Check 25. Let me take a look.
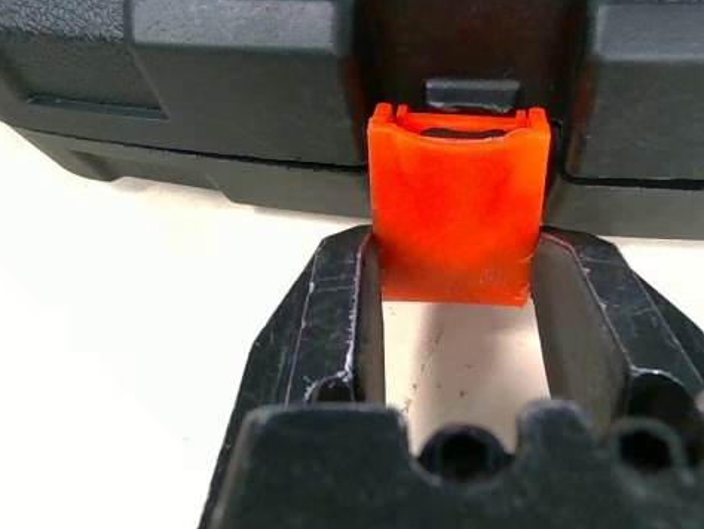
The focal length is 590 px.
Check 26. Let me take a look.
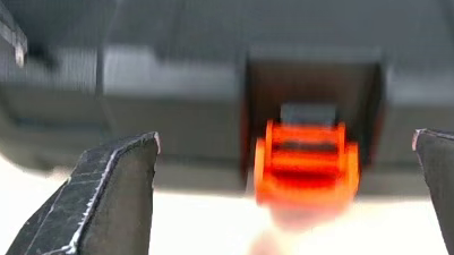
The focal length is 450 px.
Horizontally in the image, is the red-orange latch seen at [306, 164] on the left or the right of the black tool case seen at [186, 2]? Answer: Right
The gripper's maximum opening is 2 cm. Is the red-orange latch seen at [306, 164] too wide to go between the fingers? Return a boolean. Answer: True
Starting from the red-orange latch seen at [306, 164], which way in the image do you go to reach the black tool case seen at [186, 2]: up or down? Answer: Up
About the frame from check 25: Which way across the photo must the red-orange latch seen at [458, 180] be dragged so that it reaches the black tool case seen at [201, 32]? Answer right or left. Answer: Left
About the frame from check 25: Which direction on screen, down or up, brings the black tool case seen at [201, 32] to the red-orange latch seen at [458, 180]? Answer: Down
